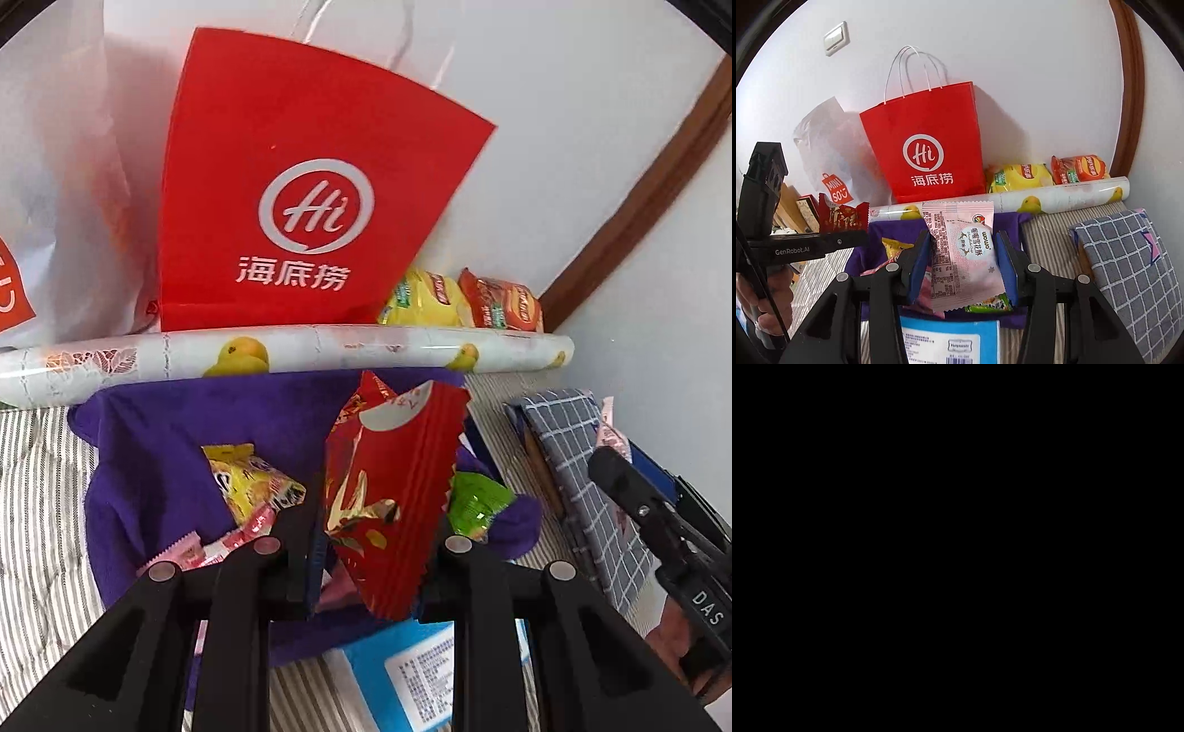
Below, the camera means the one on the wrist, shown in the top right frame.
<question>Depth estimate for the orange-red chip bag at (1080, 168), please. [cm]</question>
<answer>38.2</answer>
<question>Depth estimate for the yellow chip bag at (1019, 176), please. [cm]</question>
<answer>39.7</answer>
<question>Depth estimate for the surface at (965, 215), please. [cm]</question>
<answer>12.7</answer>
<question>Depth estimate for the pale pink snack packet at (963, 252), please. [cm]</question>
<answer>11.0</answer>
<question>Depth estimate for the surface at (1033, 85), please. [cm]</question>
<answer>32.9</answer>
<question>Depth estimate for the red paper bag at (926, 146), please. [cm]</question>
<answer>31.9</answer>
